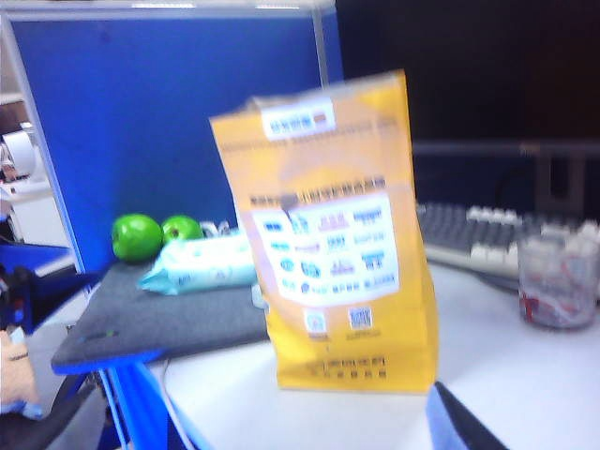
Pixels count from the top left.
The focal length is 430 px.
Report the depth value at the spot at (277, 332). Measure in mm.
The camera is 431 mm from the spot at (277, 332).

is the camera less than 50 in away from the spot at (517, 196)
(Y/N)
Y

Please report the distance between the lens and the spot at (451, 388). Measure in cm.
The spot at (451, 388) sits about 40.3 cm away.

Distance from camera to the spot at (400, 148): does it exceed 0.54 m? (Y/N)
N

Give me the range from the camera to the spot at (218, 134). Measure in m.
About 0.336 m.

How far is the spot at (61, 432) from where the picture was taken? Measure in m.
Depth: 0.078 m.

